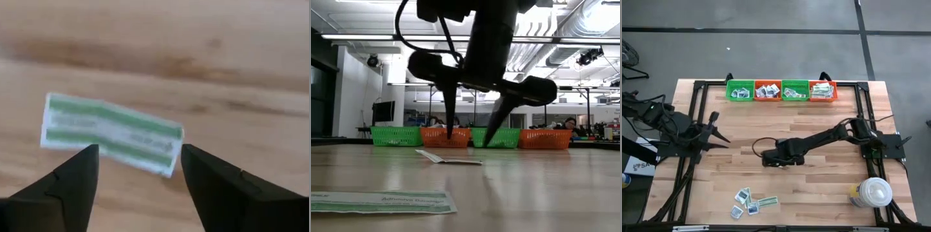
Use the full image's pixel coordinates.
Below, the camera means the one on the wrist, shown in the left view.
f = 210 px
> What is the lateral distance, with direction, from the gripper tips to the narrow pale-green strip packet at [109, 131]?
Just about 20 millimeters to the left.
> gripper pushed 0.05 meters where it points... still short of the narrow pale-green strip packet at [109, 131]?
No
